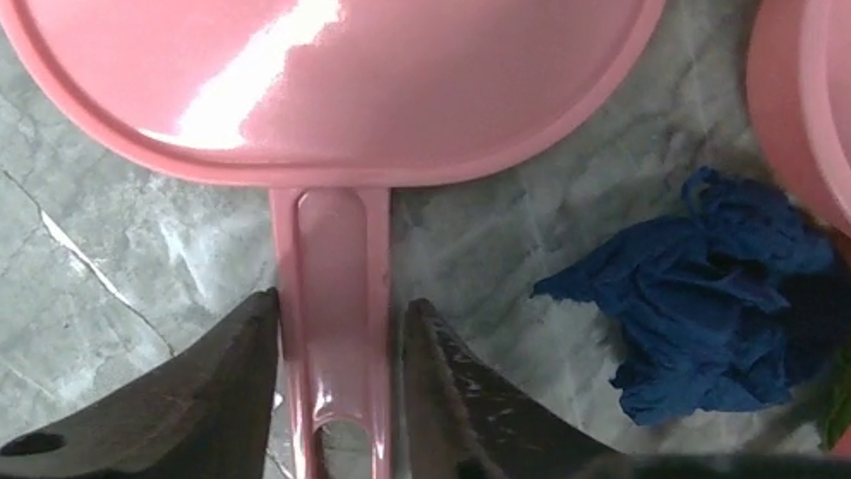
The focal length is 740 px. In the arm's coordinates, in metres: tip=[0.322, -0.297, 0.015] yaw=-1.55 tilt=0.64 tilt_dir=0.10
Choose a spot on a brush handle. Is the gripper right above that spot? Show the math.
Brush handle: pixel (333, 306)
Where the gripper would land: (340, 311)
Error right in the picture ≈ -0.002 m
Error up in the picture ≈ 0.001 m
Picture right, in the arm's axes = (cos(yaw), sin(yaw)) = (cos(-1.55), sin(-1.55)) = (0.021, -1.000)
Picture up, in the arm's axes = (-sin(yaw), cos(yaw)) = (1.000, 0.021)
Move = error right × picture right + error up × picture up = -0.002 × (0.021, -1.000) + 0.001 × (1.000, 0.021) = (0.001, 0.002) m
New position = tip + move = (0.322, -0.297) + (0.001, 0.002) = (0.323, -0.295) m
Length of the move = √(0.001² + 0.002²) = 0.002 m
Lined up (within 0.02 m)? 0.002 < 0.02, so yes
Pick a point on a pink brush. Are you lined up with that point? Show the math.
Pink brush: pixel (331, 31)
Where the gripper would land: (340, 311)
Error right in the picture ≈ -0.001 m
Error up in the picture ≈ 0.055 m
Picture right, in the arm's axes = (cos(yaw), sin(yaw)) = (cos(-1.55), sin(-1.55)) = (0.021, -1.000)
Picture up, in the arm's axes = (-sin(yaw), cos(yaw)) = (1.000, 0.021)
Move = error right × picture right + error up × picture up = -0.001 × (0.021, -1.000) + 0.055 × (1.000, 0.021) = (0.055, 0.002) m
New position = tip + move = (0.322, -0.297) + (0.055, 0.002) = (0.377, -0.295) m
Length of the move = √(0.055² + 0.002²) = 0.055 m
Lined up (within 0.02 m)? 0.055 ≥ 0.02, so no
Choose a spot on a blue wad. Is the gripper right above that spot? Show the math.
Blue wad: pixel (709, 292)
Where the gripper would land: (340, 311)
Error right in the picture ≈ 0.066 m
Error up in the picture ≈ 0.011 m
Picture right, in the arm's axes = (cos(yaw), sin(yaw)) = (cos(-1.55), sin(-1.55)) = (0.021, -1.000)
Picture up, in the arm's axes = (-sin(yaw), cos(yaw)) = (1.000, 0.021)
Move = error right × picture right + error up × picture up = 0.066 × (0.021, -1.000) + 0.011 × (1.000, 0.021) = (0.012, -0.066) m
New position = tip + move = (0.322, -0.297) + (0.012, -0.066) = (0.334, -0.363) m
Length of the move = √(0.012² + (-0.066)²) = 0.067 m
Lined up (within 0.02 m)? 0.067 ≥ 0.02, so no
